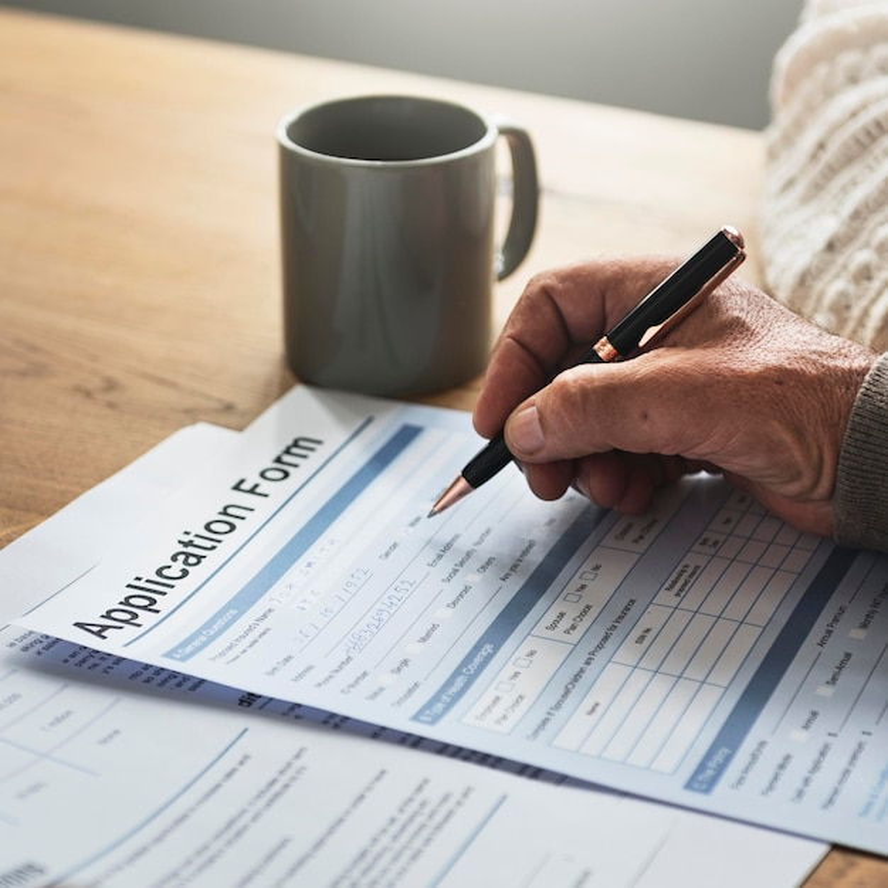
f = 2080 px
The depth of the surface at (589,746) is 57.3 cm.
The mug handle appears at a camera distance of 78.3 cm.
The depth of the gray ceramic mug near (396,240) is 72.3 cm.
Looking through the camera, the black pen near (624,339) is about 66.7 cm away.
The surface at (790,583) lies at roughly 63.7 cm from the camera.
